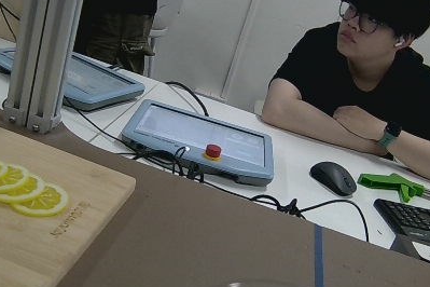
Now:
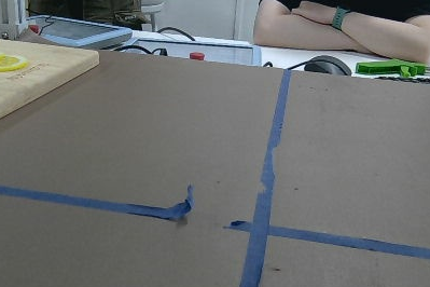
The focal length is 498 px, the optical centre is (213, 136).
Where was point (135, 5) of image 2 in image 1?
[143, 37]
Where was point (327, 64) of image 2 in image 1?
[335, 175]
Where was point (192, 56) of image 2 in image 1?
[208, 151]
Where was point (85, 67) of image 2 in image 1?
[122, 202]
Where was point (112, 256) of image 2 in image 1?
out of view
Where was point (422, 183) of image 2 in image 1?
out of view
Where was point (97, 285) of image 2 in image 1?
out of view
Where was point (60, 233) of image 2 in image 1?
out of view
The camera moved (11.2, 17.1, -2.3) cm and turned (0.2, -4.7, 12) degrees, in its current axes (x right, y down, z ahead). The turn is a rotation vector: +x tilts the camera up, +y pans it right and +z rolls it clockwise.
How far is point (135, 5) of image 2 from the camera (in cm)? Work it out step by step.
Match in image 1: (143, 37)
Lens distortion: small
With the camera's turn undone = (143, 37) rotated by (-0.2, 4.7, -12) degrees = (165, 52)
Disparity in y = 52 − 5 = 47 px
Pixels from centre = 52 − 136 = -84 px
Depth = (focal length × move down − pixels from centre × move ahead) / disparity = (498 × 17.1 − (-84) × (-2.3)) / 47 = (8515.8 − 193.2) / 47 = 8322.6 / 47 = 177.1 cm
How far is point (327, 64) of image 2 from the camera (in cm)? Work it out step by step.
Match in image 1: (335, 175)
Lens distortion: small
With the camera's turn undone = (335, 175) rotated by (-0.2, 4.7, -12) degrees = (385, 147)
Disparity in y = 147 − 64 = 83 px
Pixels from centre = 147 − 136 = 11 px
Depth = (focal length × move down − pixels from centre × move ahead) / disparity = (498 × 17.1 − 11 × (-2.3)) / 83 = (8515.8 − (-25.3)) / 83 = 8541.1 / 83 = 102.9 cm
